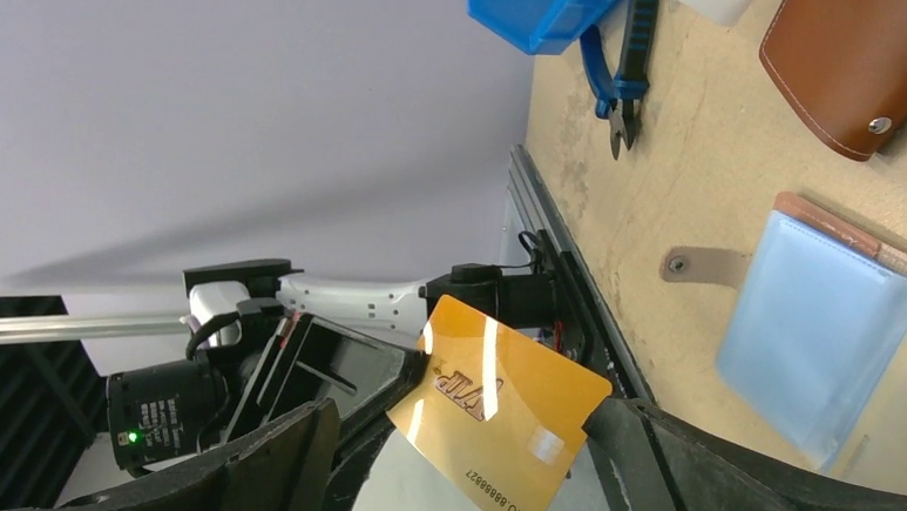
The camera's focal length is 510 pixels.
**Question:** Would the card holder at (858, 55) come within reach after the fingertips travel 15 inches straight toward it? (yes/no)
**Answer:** yes

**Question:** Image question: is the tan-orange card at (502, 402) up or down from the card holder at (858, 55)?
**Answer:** down

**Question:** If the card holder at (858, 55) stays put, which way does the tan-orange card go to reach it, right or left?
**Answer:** right

